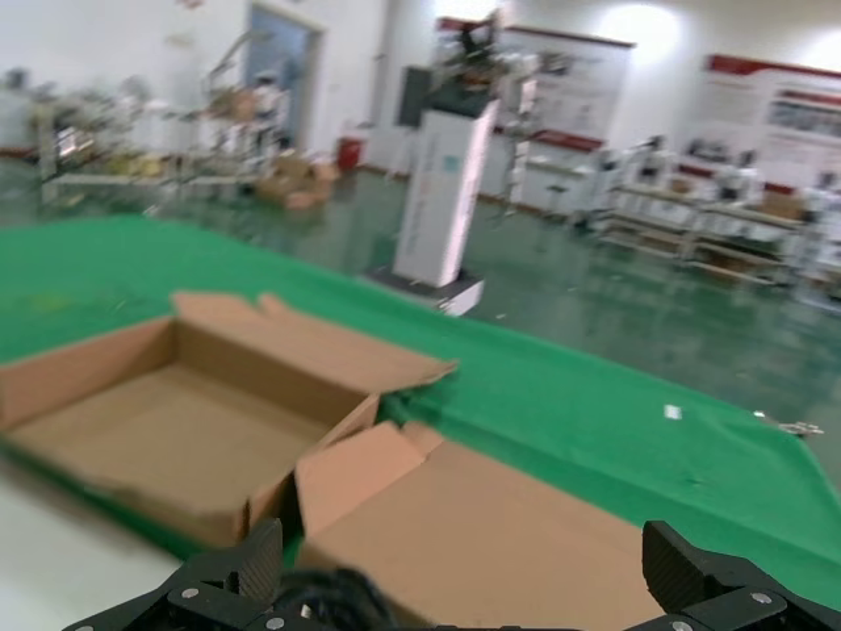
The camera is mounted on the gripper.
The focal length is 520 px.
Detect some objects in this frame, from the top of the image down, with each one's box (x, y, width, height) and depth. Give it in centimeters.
1. wall poster: [438, 18, 195, 133], 597.8 cm
2. wall poster: [681, 55, 160, 134], 539.1 cm
3. white robot pedestal: [367, 87, 131, 229], 242.2 cm
4. red bin: [338, 137, 26, 34], 685.6 cm
5. open cardboard box: [0, 294, 455, 252], 46.4 cm
6. open cardboard box: [296, 423, 366, 208], 38.0 cm

